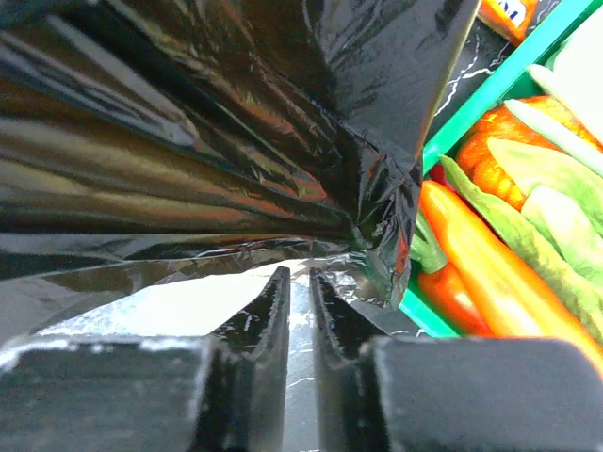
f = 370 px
(1) How far to go forward till I'm level with the green plastic tray at (510,82)?
[A] 6.9 cm
[B] 10.7 cm
[C] 16.8 cm
[D] 4.4 cm
Solution: B
(2) Do I correct left or right to get aligned with the carrot at (518,305)?
[A] left
[B] right
Solution: B
(3) how far forward must the claw go to be level with the carrot at (518,305)
Solution: 1.4 cm
(4) What lateral offset do the fingertips have to make up to be aligned with the green plastic tray at (510,82)?
[A] 11.4 cm right
[B] 11.4 cm left
Solution: A
